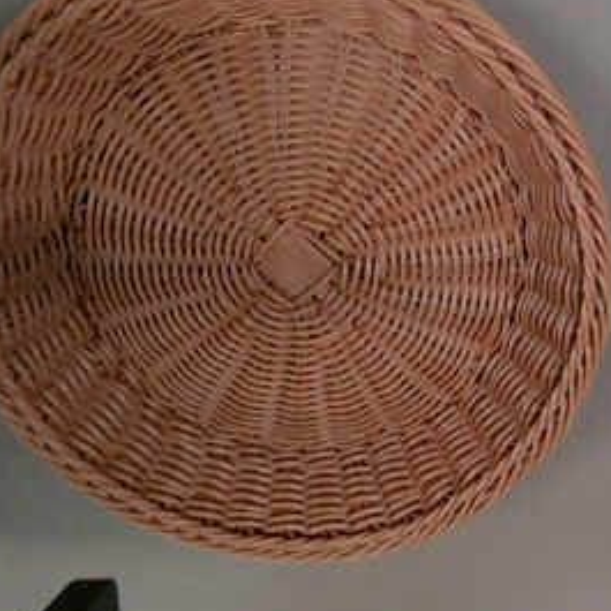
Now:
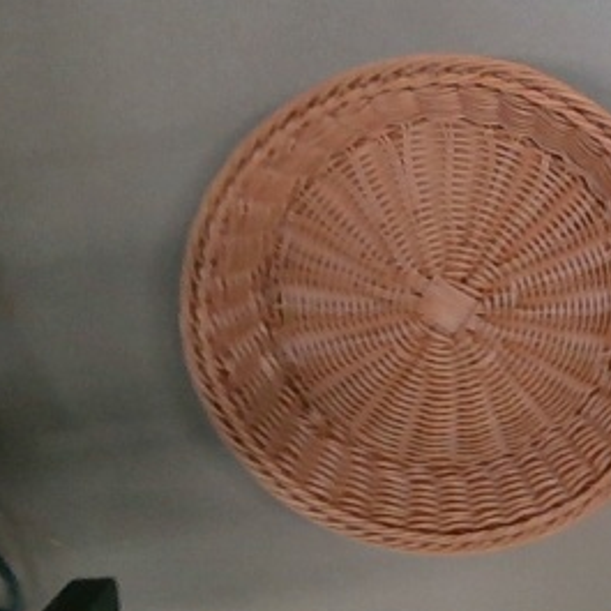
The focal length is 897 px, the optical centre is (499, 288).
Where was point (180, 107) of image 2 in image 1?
out of view
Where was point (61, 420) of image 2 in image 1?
out of view
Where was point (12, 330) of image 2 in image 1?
out of view
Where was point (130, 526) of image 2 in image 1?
out of view
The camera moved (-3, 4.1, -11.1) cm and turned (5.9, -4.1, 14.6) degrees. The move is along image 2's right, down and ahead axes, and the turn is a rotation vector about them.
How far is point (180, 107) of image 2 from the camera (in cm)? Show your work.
In image 1: out of view, so can't triangulate
Depth ≈ 51.7 cm
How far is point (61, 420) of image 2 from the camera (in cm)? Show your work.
In image 1: out of view, so can't triangulate
Depth ≈ 56.7 cm
